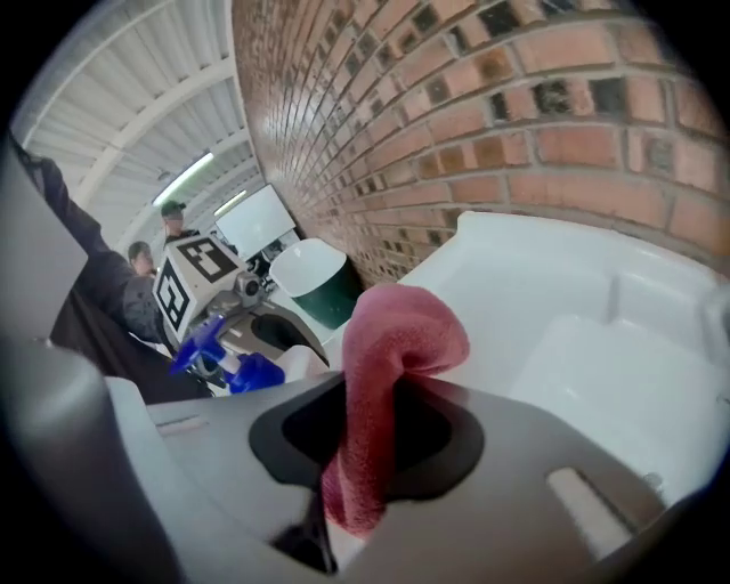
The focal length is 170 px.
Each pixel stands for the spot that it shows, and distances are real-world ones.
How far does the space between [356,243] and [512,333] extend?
95.1cm

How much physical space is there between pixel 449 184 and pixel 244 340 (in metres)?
0.414

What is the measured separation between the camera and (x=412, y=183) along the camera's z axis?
379 mm

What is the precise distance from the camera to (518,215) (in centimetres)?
22.1

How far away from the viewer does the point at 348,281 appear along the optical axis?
1344mm

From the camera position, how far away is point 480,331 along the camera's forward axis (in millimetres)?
188

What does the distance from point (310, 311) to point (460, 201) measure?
50.64 inches

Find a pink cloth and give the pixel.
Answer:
(381, 376)

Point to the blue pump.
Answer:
(229, 362)

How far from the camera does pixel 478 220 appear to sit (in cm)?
27.9

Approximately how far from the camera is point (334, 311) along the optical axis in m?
1.353

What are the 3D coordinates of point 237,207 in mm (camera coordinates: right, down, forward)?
(-2246, -1394, 2397)

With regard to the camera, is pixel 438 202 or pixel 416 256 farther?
pixel 416 256

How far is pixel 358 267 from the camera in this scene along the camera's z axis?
4.330 ft

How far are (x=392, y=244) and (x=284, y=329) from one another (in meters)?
0.562

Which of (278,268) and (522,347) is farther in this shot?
(278,268)

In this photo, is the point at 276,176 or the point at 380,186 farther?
the point at 276,176

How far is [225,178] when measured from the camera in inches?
123.19

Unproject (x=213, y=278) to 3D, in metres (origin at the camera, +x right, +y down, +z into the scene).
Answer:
(-0.148, -0.009, 0.133)
